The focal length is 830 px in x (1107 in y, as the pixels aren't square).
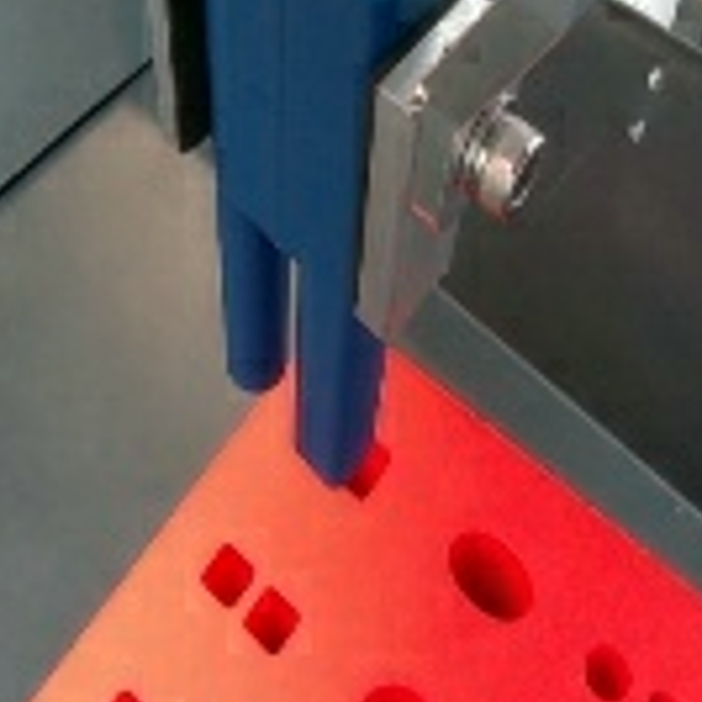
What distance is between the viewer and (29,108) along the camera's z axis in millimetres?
530

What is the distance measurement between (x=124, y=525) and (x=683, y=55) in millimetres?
306

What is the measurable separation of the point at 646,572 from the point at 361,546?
0.12 meters

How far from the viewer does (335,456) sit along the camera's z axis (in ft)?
0.57

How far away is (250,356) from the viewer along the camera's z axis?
18.7 cm

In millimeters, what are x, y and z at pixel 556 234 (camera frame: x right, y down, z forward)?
(102, -44, 429)

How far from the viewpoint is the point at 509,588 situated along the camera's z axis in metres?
0.37

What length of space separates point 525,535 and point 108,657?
7.18 inches

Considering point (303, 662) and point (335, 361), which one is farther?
point (303, 662)

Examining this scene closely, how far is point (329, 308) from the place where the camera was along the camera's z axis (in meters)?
0.15

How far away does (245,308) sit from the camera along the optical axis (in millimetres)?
176

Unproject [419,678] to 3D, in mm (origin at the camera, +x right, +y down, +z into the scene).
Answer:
(27, 99, 336)

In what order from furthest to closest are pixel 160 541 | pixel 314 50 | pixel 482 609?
pixel 482 609, pixel 160 541, pixel 314 50

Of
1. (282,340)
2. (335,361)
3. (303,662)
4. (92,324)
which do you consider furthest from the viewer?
(92,324)

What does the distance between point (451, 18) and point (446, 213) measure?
0.79 inches

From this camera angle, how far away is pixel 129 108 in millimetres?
559

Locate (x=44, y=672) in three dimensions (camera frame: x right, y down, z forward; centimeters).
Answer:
(-14.7, 11.7, 38.1)

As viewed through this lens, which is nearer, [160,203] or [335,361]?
[335,361]

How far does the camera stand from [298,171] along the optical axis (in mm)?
132

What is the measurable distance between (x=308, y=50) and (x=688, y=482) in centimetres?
36.5

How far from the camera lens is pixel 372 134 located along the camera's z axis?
119 mm

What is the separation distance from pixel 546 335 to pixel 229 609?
0.663ft

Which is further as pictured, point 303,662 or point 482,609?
point 482,609
